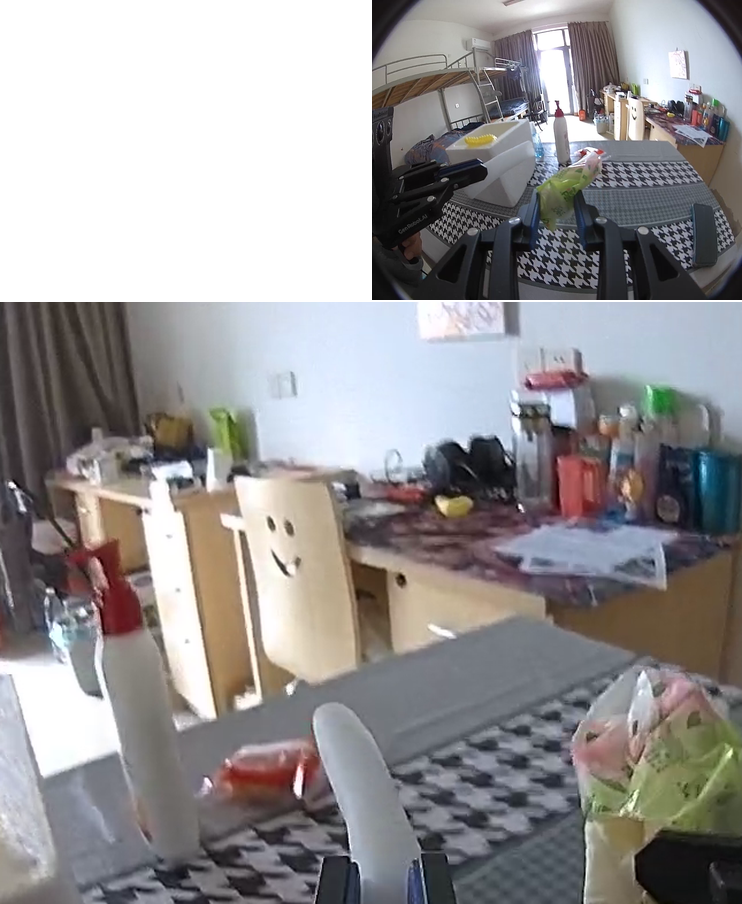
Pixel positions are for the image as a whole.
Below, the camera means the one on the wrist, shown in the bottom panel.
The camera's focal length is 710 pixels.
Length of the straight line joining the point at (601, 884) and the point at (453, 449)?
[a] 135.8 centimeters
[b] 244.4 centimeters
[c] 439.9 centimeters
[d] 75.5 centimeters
[a] 135.8 centimeters
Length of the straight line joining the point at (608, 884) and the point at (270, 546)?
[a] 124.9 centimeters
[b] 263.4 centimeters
[a] 124.9 centimeters
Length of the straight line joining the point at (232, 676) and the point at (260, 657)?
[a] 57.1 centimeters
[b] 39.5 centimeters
[b] 39.5 centimeters
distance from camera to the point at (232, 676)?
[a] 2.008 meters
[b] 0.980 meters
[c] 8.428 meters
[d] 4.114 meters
[a] 2.008 meters
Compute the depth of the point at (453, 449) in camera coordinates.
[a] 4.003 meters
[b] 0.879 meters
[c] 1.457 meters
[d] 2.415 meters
[c] 1.457 meters
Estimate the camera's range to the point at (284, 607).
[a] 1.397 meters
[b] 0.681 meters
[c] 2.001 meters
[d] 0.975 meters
[a] 1.397 meters
